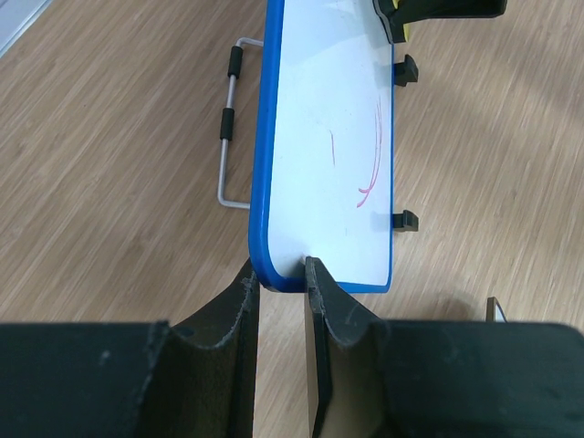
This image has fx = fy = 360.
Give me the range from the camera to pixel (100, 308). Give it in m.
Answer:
0.259 m.
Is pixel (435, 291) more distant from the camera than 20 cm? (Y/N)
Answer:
Y.
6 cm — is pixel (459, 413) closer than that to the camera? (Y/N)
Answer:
Y.
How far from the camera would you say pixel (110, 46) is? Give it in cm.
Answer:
29.1 cm.
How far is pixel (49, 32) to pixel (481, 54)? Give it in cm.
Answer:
41.6 cm.
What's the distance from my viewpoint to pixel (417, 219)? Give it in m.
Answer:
0.316 m.
